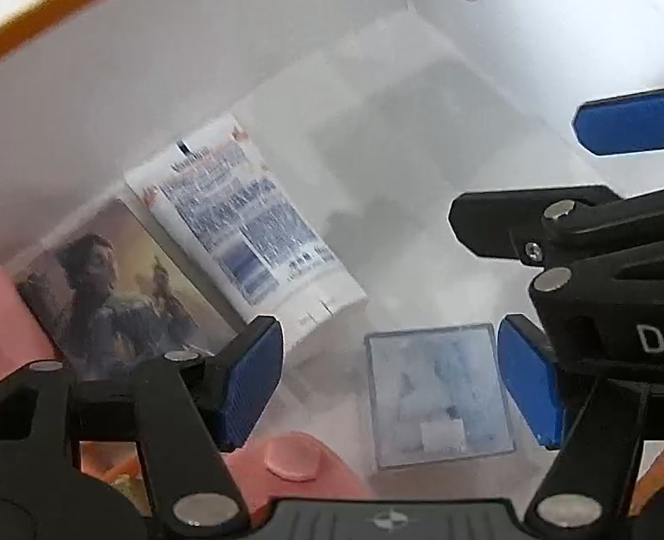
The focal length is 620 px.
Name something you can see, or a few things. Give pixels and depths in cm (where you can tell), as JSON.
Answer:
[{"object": "round cap", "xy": [296, 459], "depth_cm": 15.7}, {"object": "small clear plastic case", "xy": [437, 396]}]

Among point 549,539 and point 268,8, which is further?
point 268,8

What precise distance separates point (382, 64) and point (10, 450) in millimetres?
266

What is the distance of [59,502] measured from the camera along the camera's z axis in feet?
0.208

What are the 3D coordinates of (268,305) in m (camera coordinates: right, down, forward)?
(-0.023, 0.013, 0.225)

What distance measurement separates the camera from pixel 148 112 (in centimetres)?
24.1

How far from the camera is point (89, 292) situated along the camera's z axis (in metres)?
0.225

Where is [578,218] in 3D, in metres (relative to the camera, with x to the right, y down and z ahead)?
(0.049, -0.009, 0.117)

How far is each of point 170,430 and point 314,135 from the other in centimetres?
21.4

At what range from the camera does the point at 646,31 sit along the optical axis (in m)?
0.204

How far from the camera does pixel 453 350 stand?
209mm

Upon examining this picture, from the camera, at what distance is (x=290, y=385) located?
0.239 metres

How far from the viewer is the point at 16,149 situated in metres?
0.201

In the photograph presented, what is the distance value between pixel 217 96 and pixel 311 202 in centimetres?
6.4

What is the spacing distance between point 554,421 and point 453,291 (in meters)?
0.158

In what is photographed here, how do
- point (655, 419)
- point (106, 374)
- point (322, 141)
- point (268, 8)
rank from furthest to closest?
point (322, 141) > point (268, 8) > point (106, 374) > point (655, 419)

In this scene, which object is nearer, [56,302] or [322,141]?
[56,302]

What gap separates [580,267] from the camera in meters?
0.099
